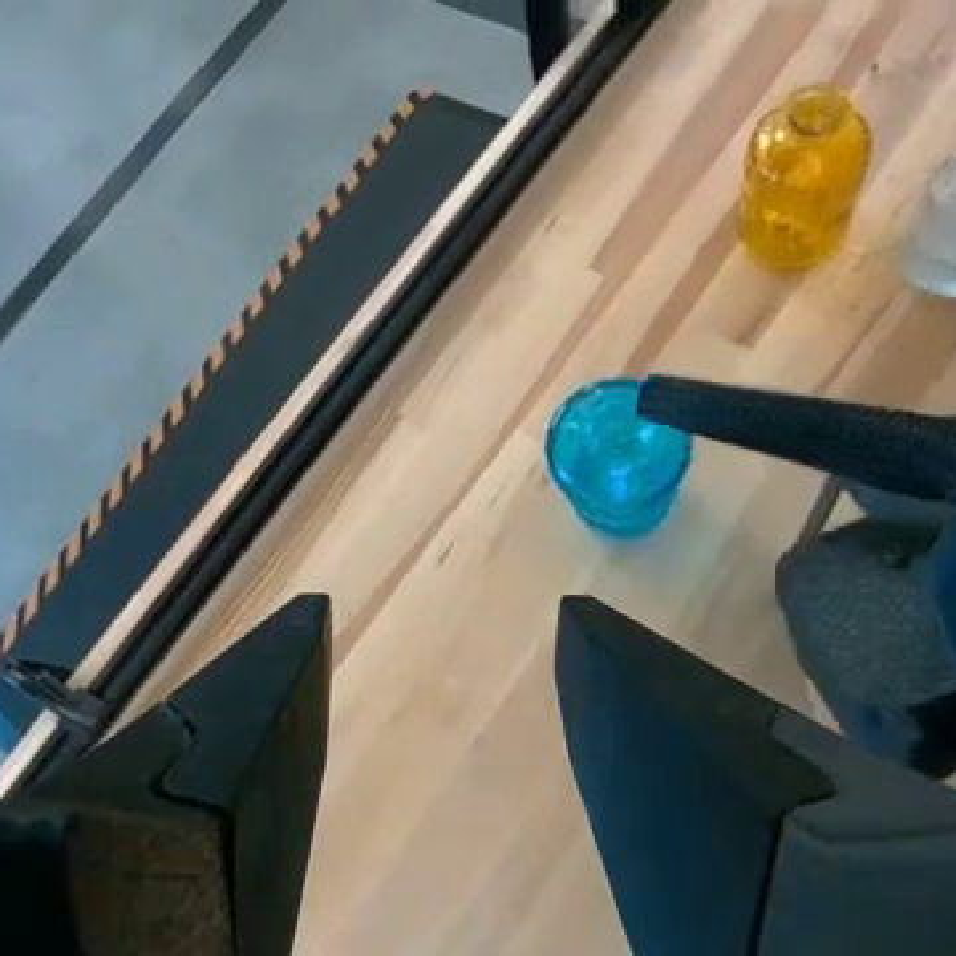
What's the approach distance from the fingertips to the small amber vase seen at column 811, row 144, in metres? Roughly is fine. It's 0.37 metres.
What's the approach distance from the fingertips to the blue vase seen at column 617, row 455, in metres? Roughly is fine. It's 0.29 metres.
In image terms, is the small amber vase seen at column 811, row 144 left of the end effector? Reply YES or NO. NO
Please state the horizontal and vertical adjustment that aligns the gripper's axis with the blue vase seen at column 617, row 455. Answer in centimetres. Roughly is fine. It's 10 centimetres right and 7 centimetres down in the gripper's frame.
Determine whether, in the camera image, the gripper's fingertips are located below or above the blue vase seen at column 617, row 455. In the camera image, the gripper's fingertips are below the blue vase seen at column 617, row 455.
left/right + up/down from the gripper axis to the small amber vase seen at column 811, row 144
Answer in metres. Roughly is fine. It's 0.21 metres right and 0.07 metres up.
